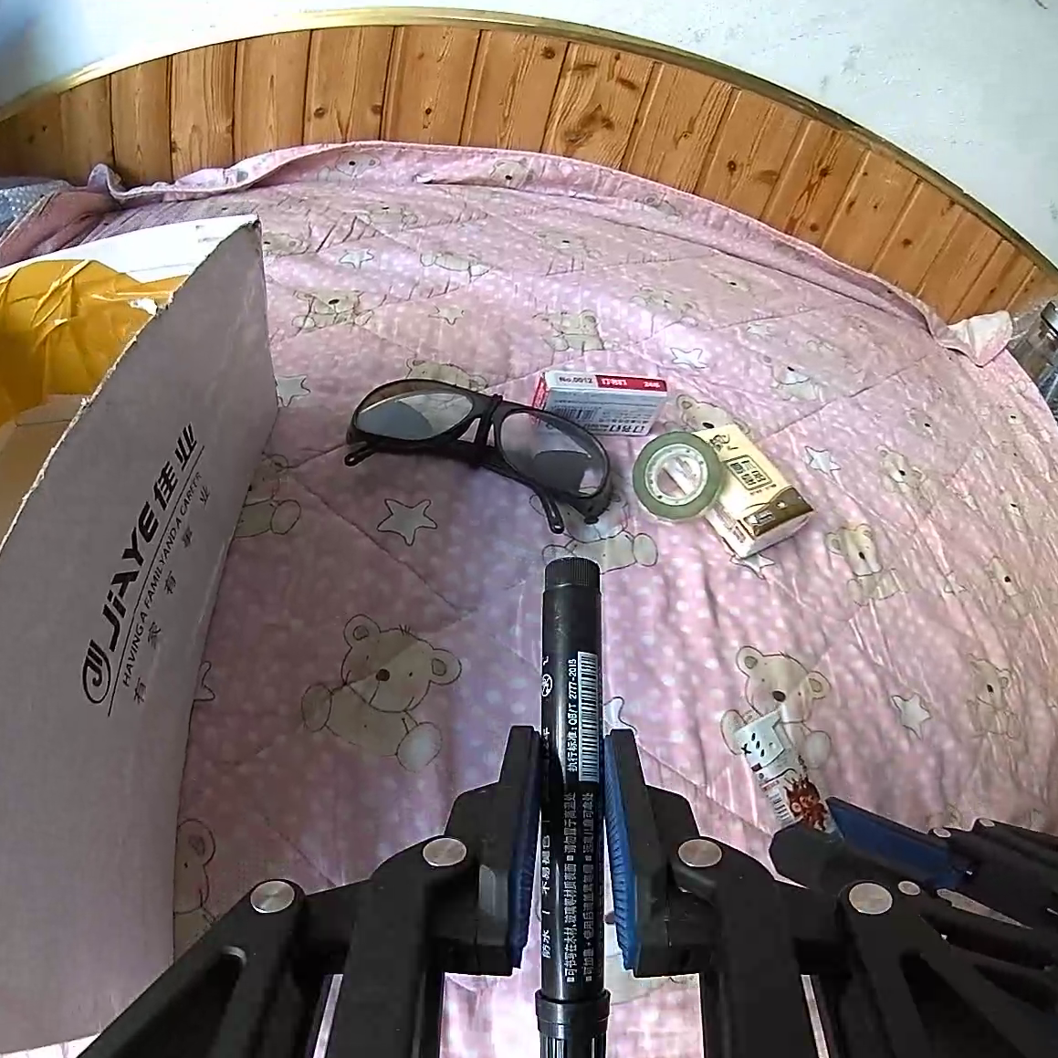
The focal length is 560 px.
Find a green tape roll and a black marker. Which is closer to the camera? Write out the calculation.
Green tape roll: pixel (678, 472), depth ≈ 28.8 cm
Black marker: pixel (571, 1000), depth ≈ 9.3 cm
Comparison: 9.3 < 28.8
Answer: black marker
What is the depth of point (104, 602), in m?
0.121
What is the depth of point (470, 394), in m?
0.279
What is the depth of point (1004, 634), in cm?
31.9
